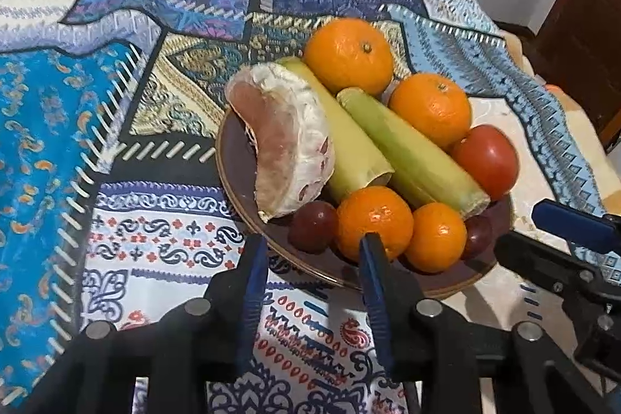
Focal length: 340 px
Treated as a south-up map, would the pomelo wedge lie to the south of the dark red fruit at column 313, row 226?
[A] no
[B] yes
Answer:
B
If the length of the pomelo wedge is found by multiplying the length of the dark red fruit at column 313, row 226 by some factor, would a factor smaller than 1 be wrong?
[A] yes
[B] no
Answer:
A
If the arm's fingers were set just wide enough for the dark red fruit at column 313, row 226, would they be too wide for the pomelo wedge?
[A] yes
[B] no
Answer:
B
